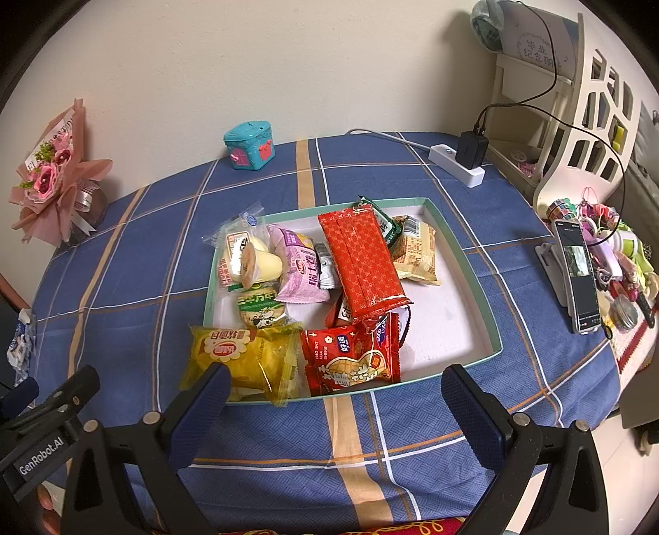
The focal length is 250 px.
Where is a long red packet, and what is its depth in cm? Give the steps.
Position in the image: (361, 257)
Edges: (338, 273), (390, 257)
Span in pixels = √((390 - 338)² + (273 - 257)²) = 54 px
True span ≈ 5.5 cm
Distance from the camera = focal length × true span / span in pixels = 250 × 5.5 / 54 = 25.5 cm
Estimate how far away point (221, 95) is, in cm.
38.9
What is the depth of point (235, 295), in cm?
28.8
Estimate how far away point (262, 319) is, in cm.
24.2
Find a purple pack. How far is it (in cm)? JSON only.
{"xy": [303, 264], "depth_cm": 25.6}
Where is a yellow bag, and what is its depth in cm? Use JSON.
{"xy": [243, 360], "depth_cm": 18.0}
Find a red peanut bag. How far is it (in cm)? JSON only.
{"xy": [350, 358], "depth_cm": 20.2}
